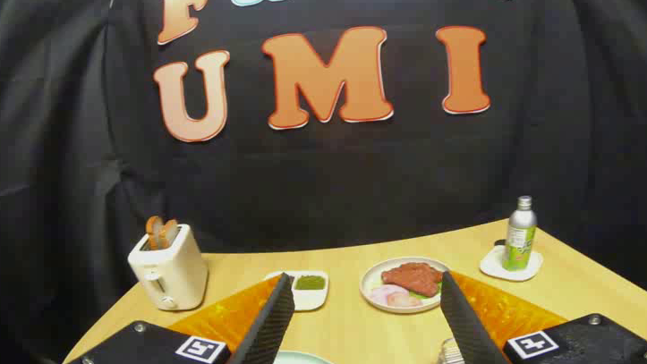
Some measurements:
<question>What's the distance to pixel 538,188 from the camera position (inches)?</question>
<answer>32.6</answer>
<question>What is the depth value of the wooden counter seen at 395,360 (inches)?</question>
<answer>14.9</answer>
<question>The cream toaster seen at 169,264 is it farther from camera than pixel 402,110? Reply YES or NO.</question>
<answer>NO</answer>
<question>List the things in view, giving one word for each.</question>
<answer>Toaster, bread, table, plate, meat, dish, bottle, letters, curtain, gripper</answer>
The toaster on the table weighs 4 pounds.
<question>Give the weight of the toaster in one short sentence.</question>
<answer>The toaster weighs 4 pounds.</answer>
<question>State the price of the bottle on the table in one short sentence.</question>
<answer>I can't tell the bottle's price from the photo.</answer>
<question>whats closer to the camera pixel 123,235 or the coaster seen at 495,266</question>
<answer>coaster seen at 495,266</answer>
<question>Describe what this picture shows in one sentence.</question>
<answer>A robot gripper's view of a wooden table set with a toaster, plates of food and a bottle, in front of a black curtain with large orange letters.</answer>
